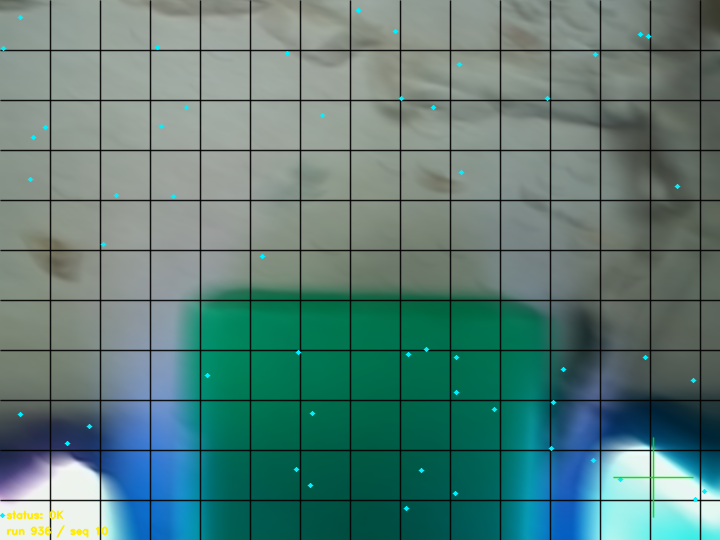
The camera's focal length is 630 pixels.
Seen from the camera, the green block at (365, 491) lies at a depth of 5.1cm.
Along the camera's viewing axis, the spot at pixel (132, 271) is 6.2cm out.
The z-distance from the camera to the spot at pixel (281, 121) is 6.2cm.
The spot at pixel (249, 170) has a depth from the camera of 6.2cm.
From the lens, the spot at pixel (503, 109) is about 6.1cm away.
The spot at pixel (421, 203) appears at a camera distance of 6.1cm.
